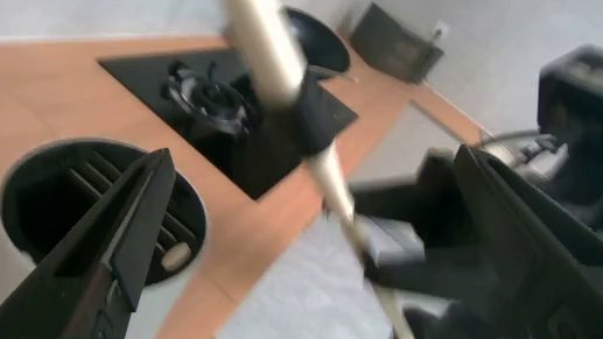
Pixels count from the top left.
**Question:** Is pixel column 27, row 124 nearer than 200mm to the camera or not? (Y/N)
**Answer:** N.

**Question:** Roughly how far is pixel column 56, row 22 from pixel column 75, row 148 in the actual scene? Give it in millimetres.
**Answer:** 504

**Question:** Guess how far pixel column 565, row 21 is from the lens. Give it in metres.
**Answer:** 1.583

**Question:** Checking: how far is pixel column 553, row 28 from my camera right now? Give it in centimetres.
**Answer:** 160.7

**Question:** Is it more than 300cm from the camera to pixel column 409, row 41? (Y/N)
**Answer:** N.

